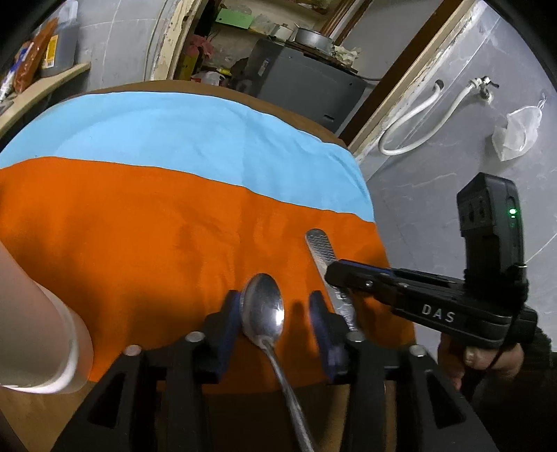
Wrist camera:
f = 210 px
Could you estimate how far the surface at 272,292 is from the camera? Tell me briefly.
Answer: Around 0.118 m.
What distance separates the spoon at 265,312 from the camera? Tell me briefly.
Answer: 0.110 m from the camera.
Now find how far the surface at 313,419 is from the surface at 291,89. Tell me briefly.
Answer: Around 1.045 m.
